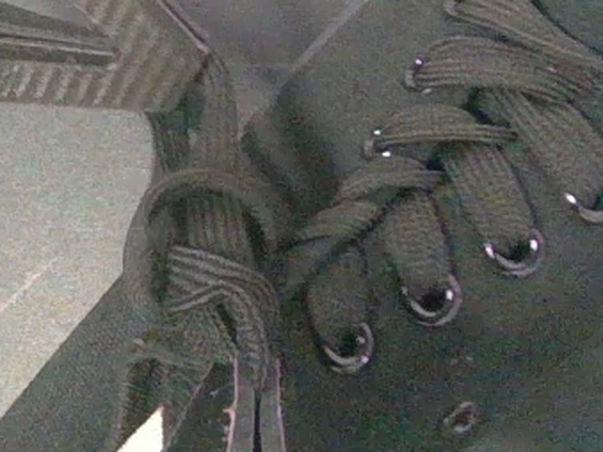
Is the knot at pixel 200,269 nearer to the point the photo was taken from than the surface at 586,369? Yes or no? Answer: Yes
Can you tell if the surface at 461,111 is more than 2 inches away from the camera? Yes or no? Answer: Yes
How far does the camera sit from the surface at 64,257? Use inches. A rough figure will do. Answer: 7 inches
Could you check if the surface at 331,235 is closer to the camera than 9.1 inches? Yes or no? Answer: Yes
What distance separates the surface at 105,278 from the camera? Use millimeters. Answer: 186 millimeters
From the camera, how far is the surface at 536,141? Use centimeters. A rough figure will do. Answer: 12 centimeters
